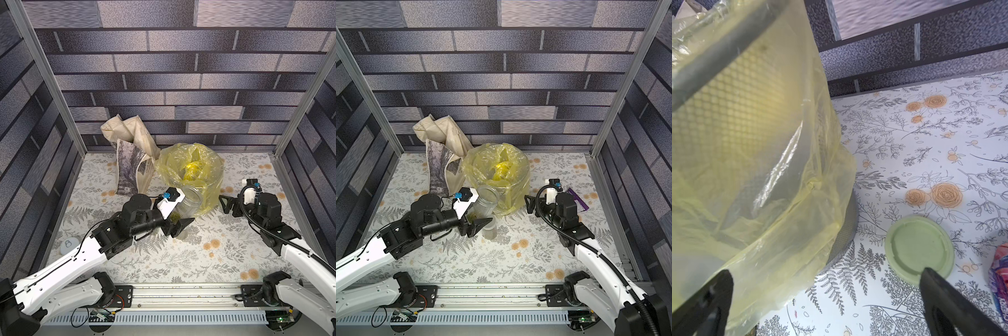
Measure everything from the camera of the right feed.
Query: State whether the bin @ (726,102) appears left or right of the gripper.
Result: Left.
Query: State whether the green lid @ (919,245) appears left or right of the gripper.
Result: Right.
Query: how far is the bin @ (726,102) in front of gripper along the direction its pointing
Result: Roughly 2.5 cm.
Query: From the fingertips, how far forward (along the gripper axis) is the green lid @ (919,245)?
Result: Roughly 11.6 cm.
